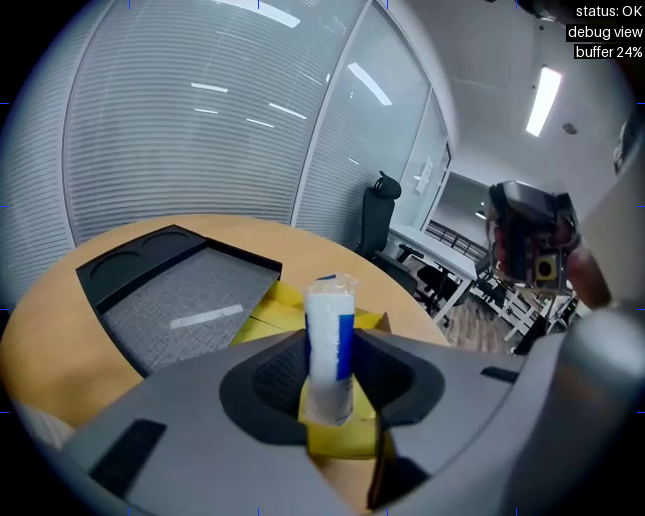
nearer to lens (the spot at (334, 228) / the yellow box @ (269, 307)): The yellow box @ (269, 307)
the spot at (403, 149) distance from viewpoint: 111 cm
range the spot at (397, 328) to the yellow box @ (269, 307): 25 cm
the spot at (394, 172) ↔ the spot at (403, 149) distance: 24 cm
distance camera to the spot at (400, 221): 186 cm
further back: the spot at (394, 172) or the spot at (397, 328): The spot at (394, 172)
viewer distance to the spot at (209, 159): 44 cm
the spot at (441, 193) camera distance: 250 cm
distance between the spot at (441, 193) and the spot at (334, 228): 288 cm
